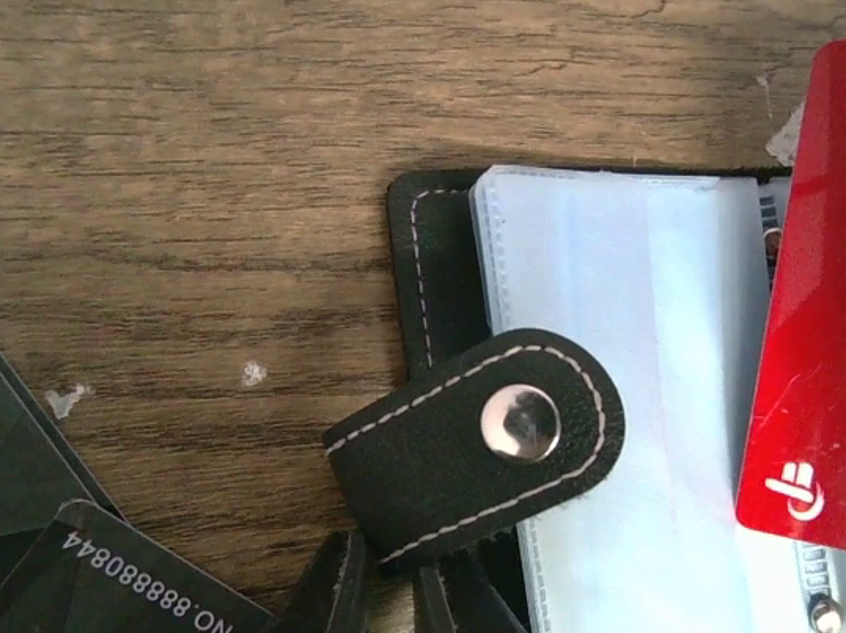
Determine whether the round metal snap at (519, 418) is within 4 in of the end-effector fingertips. Return a boolean. Answer: True
The card at (104, 622) within 1 in of the fingers' ends? Return a boolean. Answer: False
